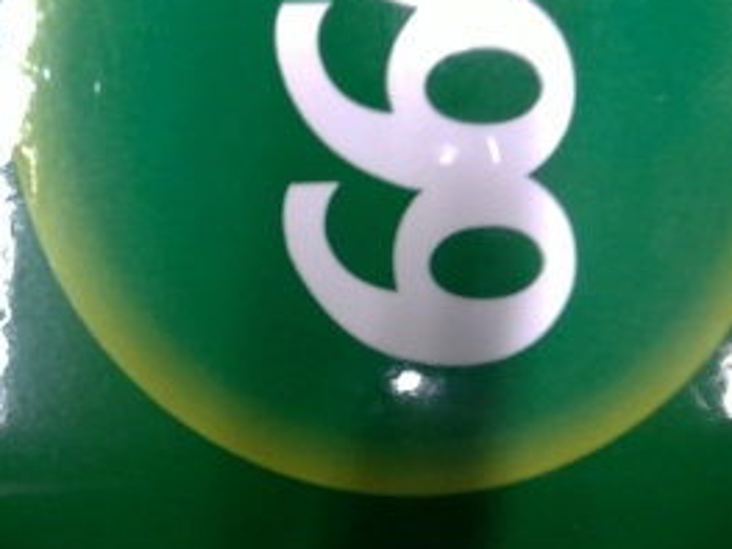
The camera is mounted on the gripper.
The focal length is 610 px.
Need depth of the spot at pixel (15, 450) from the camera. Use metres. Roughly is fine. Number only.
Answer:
0.06
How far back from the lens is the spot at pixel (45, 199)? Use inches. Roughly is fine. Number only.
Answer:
2
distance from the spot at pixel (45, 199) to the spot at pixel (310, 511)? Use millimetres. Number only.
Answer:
41
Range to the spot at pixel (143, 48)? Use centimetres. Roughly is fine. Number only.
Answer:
5
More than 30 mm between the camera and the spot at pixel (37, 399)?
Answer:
Yes
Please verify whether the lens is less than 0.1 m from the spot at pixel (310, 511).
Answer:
Yes
